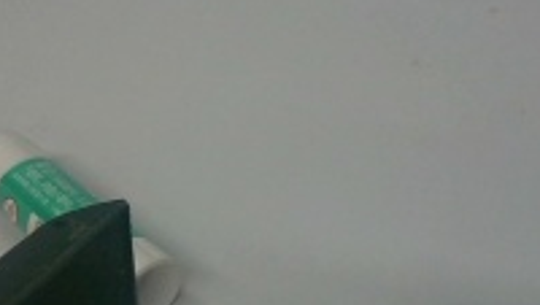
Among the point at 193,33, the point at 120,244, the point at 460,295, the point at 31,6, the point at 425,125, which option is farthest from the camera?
the point at 31,6

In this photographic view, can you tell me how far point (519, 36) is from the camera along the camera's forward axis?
0.254 m

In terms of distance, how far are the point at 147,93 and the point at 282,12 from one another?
7.9 centimetres

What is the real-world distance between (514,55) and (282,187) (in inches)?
4.66

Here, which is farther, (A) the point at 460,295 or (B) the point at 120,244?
(A) the point at 460,295

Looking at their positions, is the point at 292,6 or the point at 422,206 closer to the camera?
the point at 422,206

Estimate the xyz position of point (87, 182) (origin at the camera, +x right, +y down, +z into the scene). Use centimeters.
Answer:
(-7.0, 1.2, 24.0)

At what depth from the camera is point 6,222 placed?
0.763ft

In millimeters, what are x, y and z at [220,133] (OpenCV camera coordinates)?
(-19, -7, 245)

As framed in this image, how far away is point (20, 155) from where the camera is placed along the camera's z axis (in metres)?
0.224

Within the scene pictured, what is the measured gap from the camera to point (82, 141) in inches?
10.08

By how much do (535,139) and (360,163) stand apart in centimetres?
6.8

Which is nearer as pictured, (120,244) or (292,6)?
(120,244)

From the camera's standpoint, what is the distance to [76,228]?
0.270ft

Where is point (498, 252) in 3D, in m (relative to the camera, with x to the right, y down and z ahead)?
(0.076, 0.033, 0.186)

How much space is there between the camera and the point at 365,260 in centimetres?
19.3

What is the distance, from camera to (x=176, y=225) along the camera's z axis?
21.7 cm

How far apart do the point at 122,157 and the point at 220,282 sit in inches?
2.97

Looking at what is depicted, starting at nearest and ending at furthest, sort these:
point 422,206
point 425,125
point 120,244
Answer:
point 120,244
point 422,206
point 425,125

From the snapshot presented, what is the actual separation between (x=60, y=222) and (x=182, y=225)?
5.22 inches

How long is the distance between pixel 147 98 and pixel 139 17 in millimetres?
67

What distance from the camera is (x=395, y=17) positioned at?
0.279 meters

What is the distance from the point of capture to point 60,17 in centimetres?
32.8
